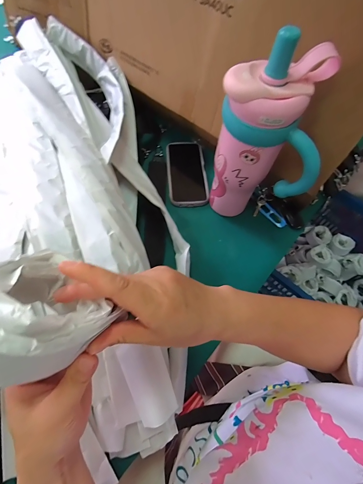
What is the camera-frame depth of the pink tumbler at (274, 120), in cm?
39.8
